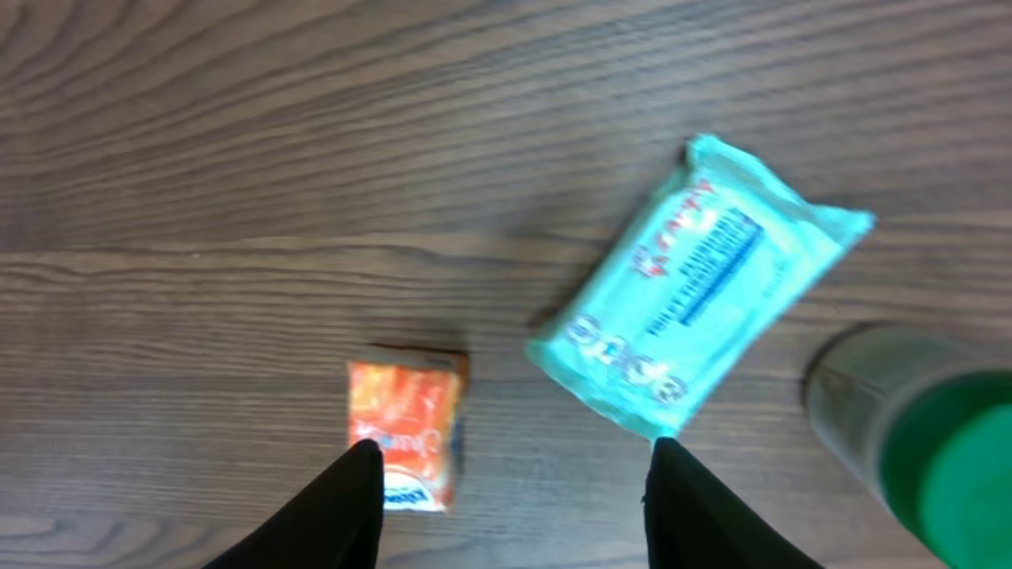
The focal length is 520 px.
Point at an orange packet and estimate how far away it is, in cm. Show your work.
Location: (405, 381)
Edges: (401, 510), (408, 350)
Size in pixels = sqrt((408 - 401)^2 + (510 - 350)^2) = 160 px
True size: about 7.6 cm
Distance = focal length * true size / size in pixels = 520 * 7.6 / 160 = 24.7 cm
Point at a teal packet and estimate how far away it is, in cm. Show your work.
Location: (729, 245)
Edges: (599, 411), (782, 182)
Size in pixels = sqrt((782 - 599)^2 + (411 - 182)^2) = 293 px
True size: about 12.3 cm
Distance = focal length * true size / size in pixels = 520 * 12.3 / 293 = 21.8 cm
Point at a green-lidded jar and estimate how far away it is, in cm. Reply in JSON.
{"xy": [908, 394], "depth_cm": 17.2}
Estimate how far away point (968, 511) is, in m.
0.151
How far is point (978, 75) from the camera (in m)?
0.203
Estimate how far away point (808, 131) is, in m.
0.215
